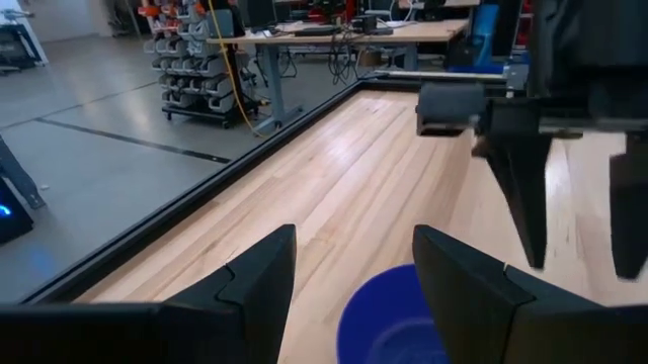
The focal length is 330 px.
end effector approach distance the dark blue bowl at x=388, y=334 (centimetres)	8.3
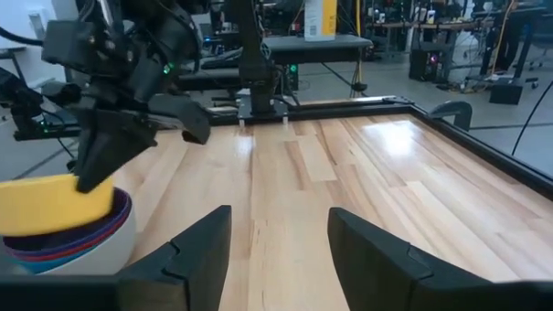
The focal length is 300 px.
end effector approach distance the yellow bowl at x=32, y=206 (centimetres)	13.4
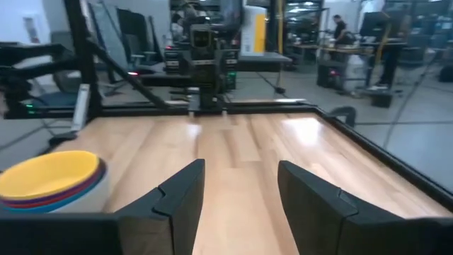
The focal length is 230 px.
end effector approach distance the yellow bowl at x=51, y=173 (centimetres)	21.6
